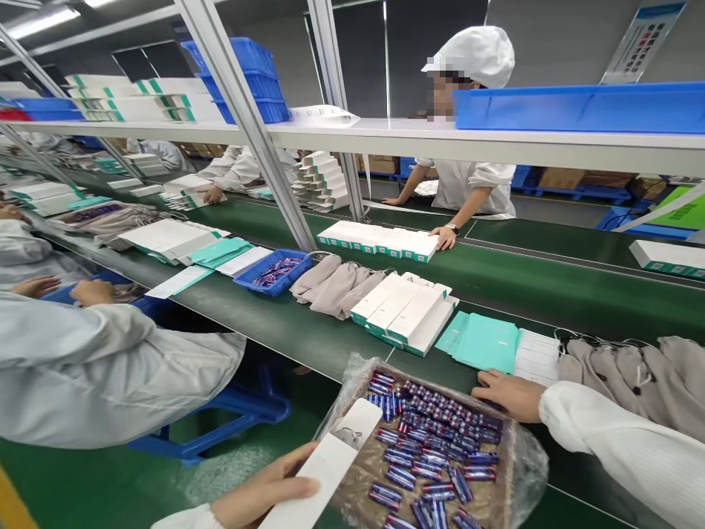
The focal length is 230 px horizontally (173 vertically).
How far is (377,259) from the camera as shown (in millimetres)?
845

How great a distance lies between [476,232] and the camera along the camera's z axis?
37.08 inches

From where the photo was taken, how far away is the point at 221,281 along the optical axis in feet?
2.816

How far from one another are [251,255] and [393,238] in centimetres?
50.1

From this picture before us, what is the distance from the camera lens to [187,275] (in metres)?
0.885

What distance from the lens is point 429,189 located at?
152.5cm

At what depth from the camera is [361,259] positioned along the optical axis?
0.883 metres

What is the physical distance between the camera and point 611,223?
1234mm

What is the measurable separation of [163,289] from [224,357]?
338 mm

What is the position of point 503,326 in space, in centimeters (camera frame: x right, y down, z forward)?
(34.9, 19.1, 48.3)

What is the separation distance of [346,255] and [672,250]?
1.132m

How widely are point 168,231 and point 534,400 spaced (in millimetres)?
1255

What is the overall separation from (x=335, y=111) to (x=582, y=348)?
0.947 metres

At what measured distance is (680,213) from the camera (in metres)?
1.002

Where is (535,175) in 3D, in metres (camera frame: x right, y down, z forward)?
(2.424, -1.574, 2.631)

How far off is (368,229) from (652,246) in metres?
1.008

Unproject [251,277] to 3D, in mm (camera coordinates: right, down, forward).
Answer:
(-296, 49, 785)

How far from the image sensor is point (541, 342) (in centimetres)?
44.8
